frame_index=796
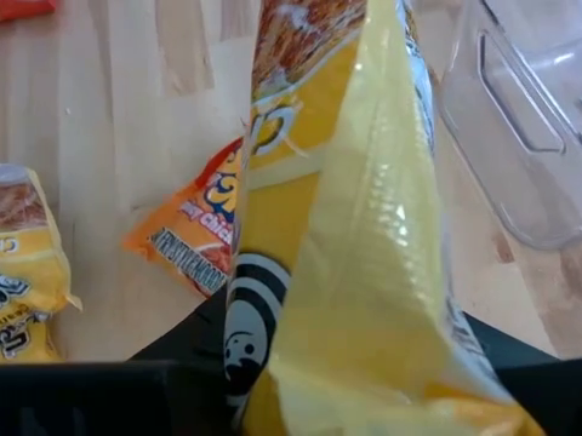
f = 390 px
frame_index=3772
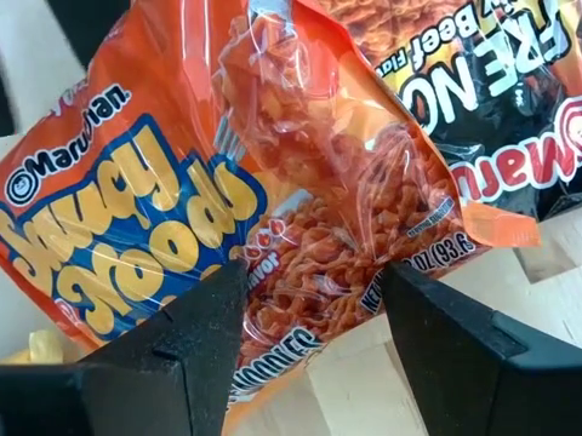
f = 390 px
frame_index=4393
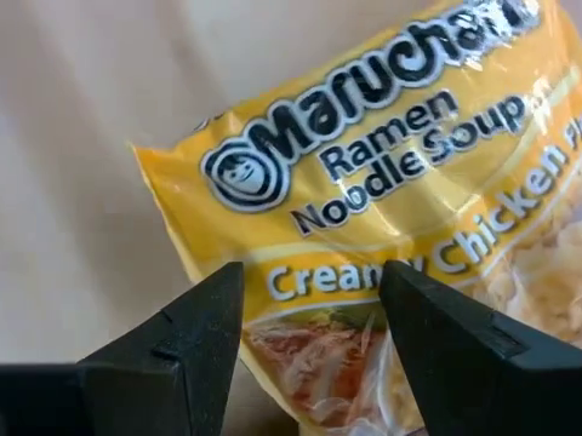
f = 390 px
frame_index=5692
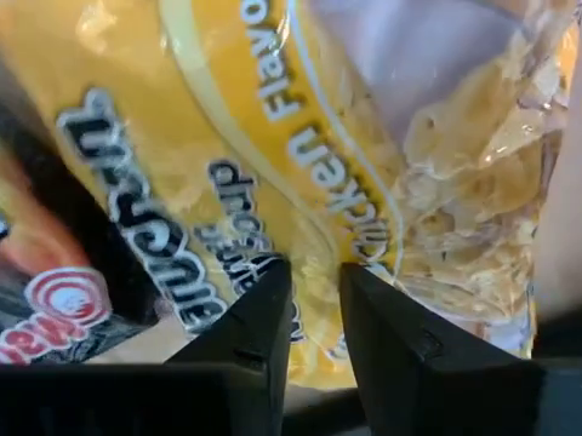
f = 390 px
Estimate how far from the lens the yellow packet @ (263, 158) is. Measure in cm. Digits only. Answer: 8.2
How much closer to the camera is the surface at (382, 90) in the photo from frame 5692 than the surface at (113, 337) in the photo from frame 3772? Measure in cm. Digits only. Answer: 3.4
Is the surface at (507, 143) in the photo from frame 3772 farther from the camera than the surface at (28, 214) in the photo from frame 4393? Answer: no
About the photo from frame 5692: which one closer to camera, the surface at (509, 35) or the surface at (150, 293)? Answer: surface at (509, 35)
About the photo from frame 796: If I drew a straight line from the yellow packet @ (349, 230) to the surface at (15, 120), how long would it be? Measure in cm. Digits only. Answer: 36.3
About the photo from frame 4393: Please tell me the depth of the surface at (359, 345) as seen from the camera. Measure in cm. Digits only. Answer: 11.0
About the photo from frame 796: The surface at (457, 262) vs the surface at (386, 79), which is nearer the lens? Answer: surface at (386, 79)
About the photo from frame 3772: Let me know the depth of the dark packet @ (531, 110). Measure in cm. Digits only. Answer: 10.1
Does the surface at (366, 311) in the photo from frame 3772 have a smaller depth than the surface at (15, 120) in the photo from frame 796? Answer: yes
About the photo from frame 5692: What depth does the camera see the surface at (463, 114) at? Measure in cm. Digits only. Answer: 8.2
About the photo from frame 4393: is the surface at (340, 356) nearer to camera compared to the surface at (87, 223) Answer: yes
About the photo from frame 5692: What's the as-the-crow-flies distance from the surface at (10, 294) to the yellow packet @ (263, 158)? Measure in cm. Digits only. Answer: 7.2
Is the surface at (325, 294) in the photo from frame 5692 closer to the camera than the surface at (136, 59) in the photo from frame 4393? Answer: yes
